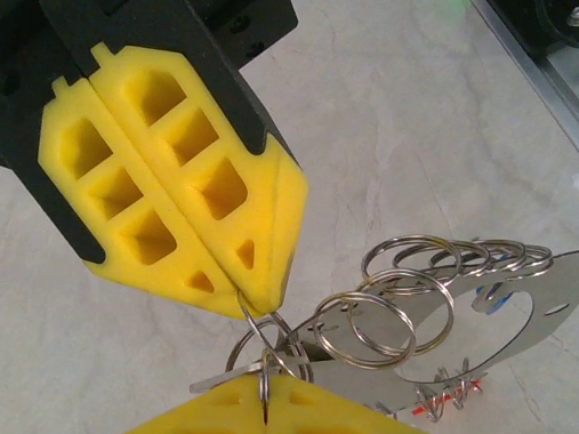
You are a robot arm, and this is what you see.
The distance between the camera and the surface at <37, 114> comes out to 3.6 in.
The surface at <403, 10> and the surface at <496, 197> are 8.4 in apart.
The camera depth at the surface at <329, 64> is 17.4 in.
The surface at <94, 264> lies at a distance from the surface at <231, 312> of about 1.3 in.
From the lens, the surface at <231, 312> is about 3.8 in away.
From the lens, the surface at <94, 264> is about 3.8 in away.
Measured from the camera, the surface at <496, 197> is 12.5 in away.
The real-world distance between the surface at <329, 64> and the surface at <37, 114> is approximately 15.2 in.
